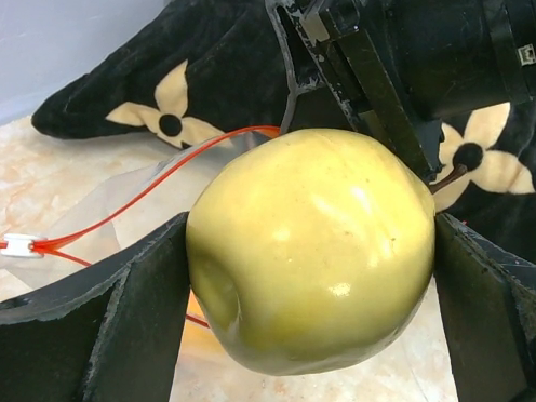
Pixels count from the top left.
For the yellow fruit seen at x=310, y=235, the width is 7.2 cm.
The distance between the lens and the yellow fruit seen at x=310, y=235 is 10.9 cm.
